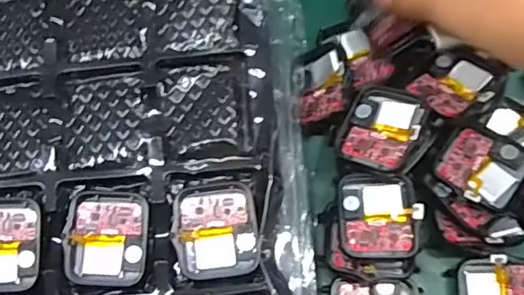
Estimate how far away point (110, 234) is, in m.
0.242
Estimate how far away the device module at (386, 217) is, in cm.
25.9
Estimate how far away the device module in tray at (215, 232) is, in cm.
24.4
